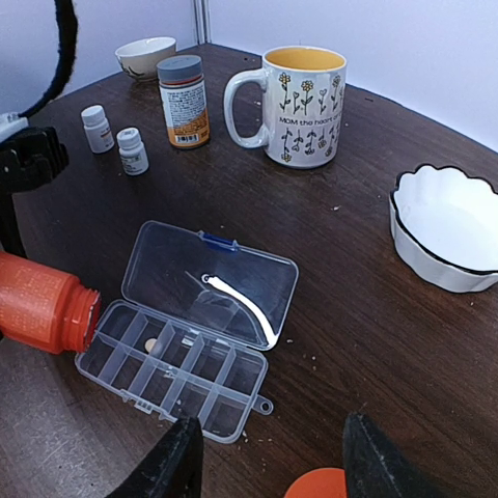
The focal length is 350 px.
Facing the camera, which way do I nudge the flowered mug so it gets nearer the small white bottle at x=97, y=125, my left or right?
right
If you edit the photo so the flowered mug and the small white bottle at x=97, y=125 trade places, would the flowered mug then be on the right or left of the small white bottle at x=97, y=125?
left
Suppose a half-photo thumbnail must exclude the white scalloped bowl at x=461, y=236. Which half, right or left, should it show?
left
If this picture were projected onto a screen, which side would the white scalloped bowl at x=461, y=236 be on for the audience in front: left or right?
right
